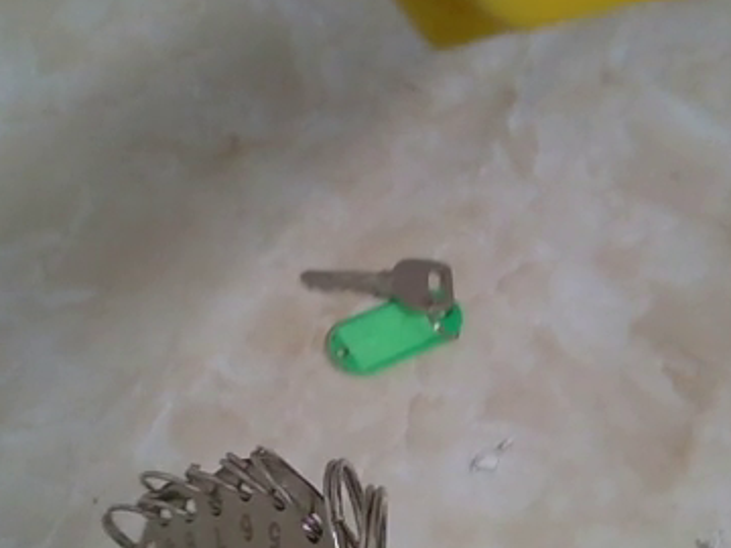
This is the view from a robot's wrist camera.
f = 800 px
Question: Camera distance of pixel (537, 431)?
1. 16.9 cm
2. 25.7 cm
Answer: 2

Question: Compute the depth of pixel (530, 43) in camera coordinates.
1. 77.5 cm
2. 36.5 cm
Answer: 2

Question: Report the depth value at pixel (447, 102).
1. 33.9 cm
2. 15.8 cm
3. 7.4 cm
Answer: 1

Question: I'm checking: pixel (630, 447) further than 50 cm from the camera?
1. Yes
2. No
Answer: 2

